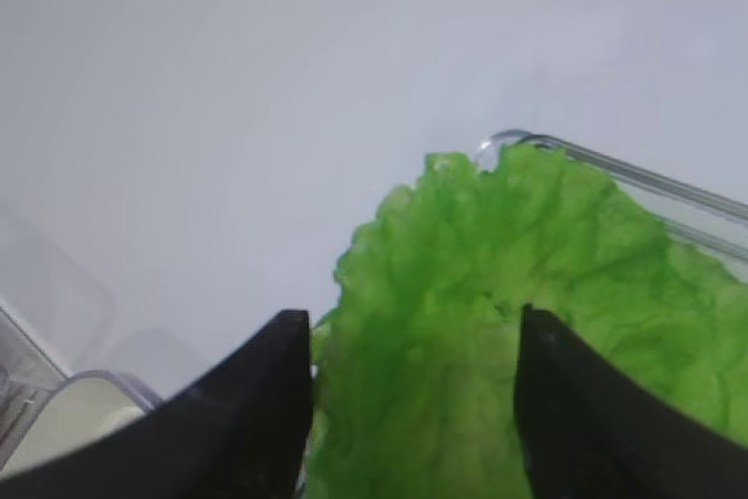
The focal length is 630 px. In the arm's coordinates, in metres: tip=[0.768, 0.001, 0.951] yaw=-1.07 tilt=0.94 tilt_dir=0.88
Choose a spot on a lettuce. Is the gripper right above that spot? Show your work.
Lettuce: pixel (416, 473)
Spot straight below the gripper: (484, 394)
Error right in the picture ≈ -0.015 m
Error up in the picture ≈ -0.018 m
Picture right, in the arm's axes = (cos(yaw), sin(yaw)) = (cos(-1.07), sin(-1.07)) = (0.480, -0.877)
Picture up, in the arm's axes = (-sin(yaw), cos(yaw)) = (0.877, 0.480)
Move = error right × picture right + error up × picture up = -0.015 × (0.480, -0.877) + (-0.018) × (0.877, 0.480) = (-0.023, 0.005) m
New position = tip + move = (0.768, 0.001) + (-0.023, 0.005) = (0.745, 0.006) m
Length of the move = √((-0.023)² + 0.005²) = 0.024 m
Lined up (within 0.02 m)? 0.024 ≥ 0.02, so no
